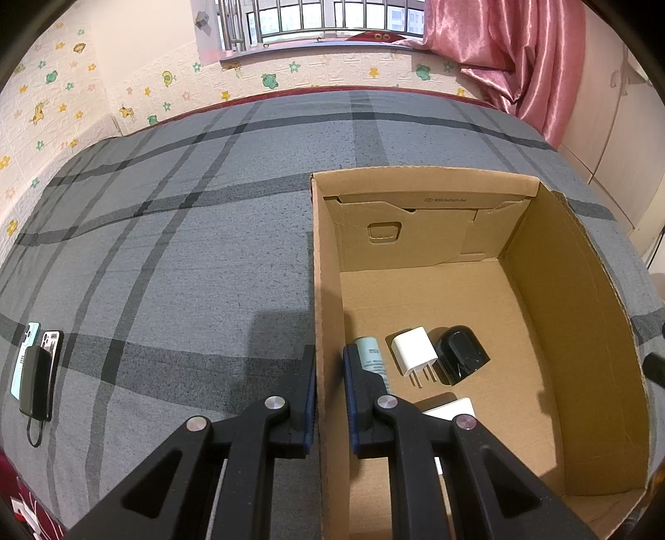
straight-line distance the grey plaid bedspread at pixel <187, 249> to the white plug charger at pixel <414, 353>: 11.7 inches
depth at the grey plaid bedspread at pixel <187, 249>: 11.9 inches
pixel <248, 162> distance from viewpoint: 16.7 inches
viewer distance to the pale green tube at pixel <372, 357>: 7.4 inches
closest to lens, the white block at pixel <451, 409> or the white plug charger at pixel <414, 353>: The white block
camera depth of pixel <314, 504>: 5.5 inches
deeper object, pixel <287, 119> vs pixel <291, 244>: Pixel <287, 119>
